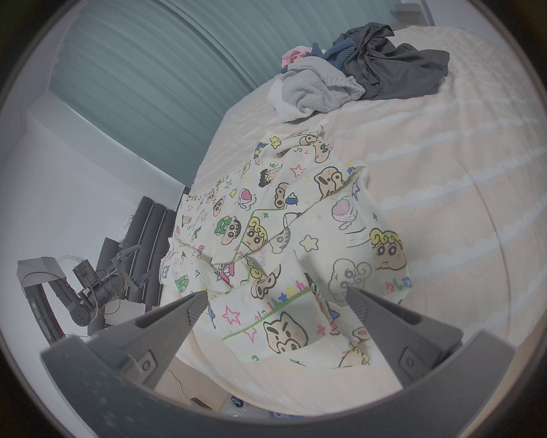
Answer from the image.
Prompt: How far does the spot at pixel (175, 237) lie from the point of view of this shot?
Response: The depth is 44.8 centimetres.

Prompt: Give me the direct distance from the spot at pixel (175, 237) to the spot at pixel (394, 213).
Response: It's about 56.8 centimetres.

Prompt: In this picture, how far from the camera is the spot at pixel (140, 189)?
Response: Close to 140.8 centimetres.

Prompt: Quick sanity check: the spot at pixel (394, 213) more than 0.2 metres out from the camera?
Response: No.

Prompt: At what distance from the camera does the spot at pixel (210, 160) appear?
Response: Looks like 59.6 centimetres.

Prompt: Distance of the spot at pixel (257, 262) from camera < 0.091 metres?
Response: No.

